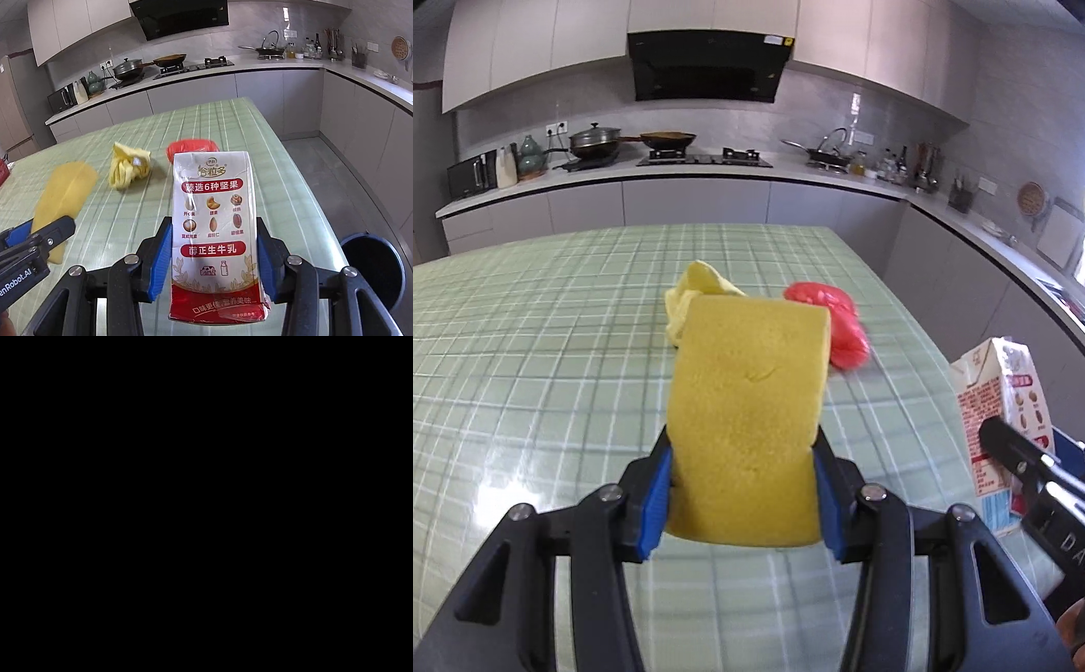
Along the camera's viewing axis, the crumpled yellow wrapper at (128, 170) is 12.1 inches out.
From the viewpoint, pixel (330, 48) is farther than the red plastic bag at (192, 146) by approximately 50.8 inches.
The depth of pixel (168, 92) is 61.8 inches.
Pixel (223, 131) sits 17.1 inches from the camera.
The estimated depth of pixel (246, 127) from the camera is 16.9 inches.
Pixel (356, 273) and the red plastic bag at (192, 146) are 10.9 inches apart.
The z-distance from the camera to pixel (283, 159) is 12.5 inches.
